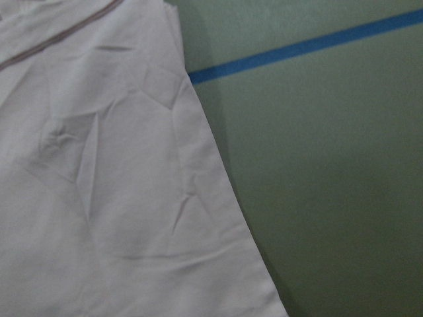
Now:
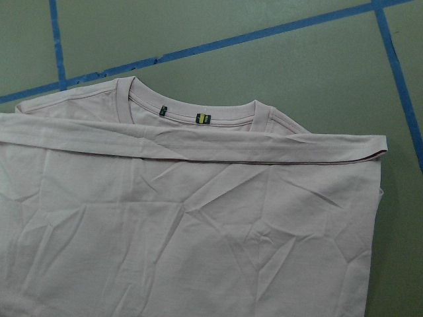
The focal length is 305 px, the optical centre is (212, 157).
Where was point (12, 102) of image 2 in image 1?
out of view
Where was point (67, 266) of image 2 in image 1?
out of view
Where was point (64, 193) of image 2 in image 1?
out of view
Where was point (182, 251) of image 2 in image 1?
out of view
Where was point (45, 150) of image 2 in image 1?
out of view
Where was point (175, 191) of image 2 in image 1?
out of view
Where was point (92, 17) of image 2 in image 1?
out of view
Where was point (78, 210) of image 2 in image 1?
out of view
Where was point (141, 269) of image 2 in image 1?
out of view
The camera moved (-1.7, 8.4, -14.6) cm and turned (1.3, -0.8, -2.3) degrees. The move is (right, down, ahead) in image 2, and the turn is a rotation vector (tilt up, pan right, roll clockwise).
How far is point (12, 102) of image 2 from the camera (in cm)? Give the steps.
Match in image 1: out of view, so can't triangulate
Depth ~ 40.0 cm
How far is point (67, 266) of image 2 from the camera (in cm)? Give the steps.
Match in image 1: out of view, so can't triangulate
Depth ~ 35.5 cm
